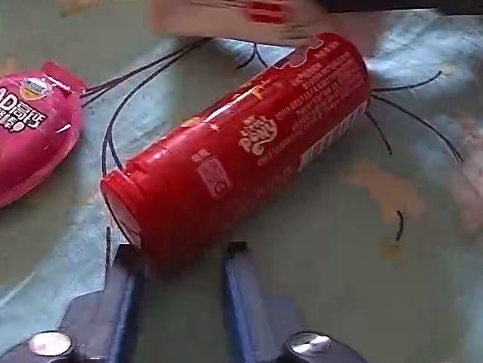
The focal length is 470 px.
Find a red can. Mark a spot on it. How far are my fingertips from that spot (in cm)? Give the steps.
Where the fingertips would meet: pixel (175, 260), depth ≈ 13.1 cm
Red can: pixel (237, 145), depth ≈ 12.1 cm
Forward = object depth − fingertip depth = 12.1 − 13.1 = -1.0 cm
Right of the fingertips ≈ 1.6 cm
Down from the fingertips ≈ -3.3 cm
Straight-line distance = √(forward² + right² + down²) = √((-1.0)² + 1.6² + (-3.3)²) = 3.8 cm
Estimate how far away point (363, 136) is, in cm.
15.8
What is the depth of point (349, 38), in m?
0.155
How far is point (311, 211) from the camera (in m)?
0.142
